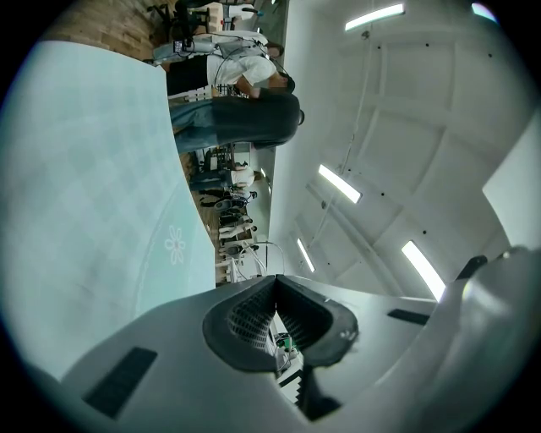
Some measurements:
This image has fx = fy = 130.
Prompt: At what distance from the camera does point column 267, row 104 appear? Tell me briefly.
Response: Approximately 0.75 metres.

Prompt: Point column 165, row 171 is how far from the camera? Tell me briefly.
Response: 0.37 metres or so.

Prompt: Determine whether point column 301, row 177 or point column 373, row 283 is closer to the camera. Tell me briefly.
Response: Should be point column 373, row 283.

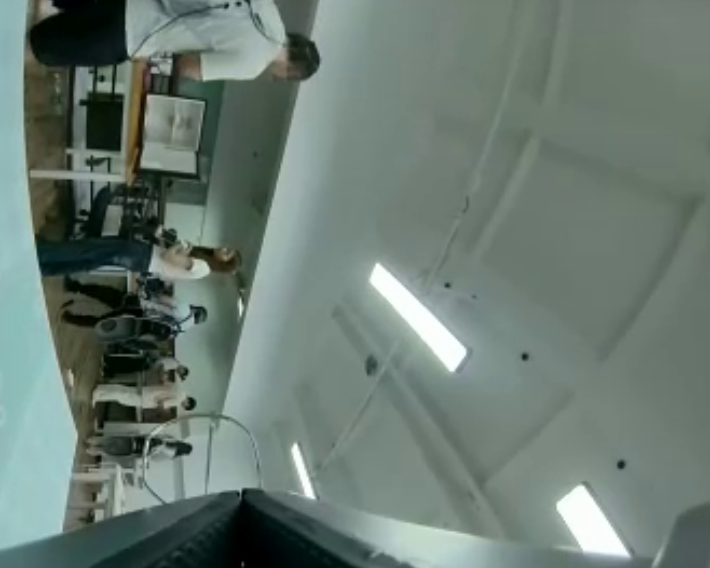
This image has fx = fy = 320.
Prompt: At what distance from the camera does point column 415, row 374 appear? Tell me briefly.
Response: Approximately 3.40 metres.

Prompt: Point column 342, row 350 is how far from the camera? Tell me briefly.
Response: 4.27 metres or so.

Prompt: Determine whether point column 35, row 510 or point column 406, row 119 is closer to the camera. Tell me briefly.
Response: Should be point column 35, row 510.

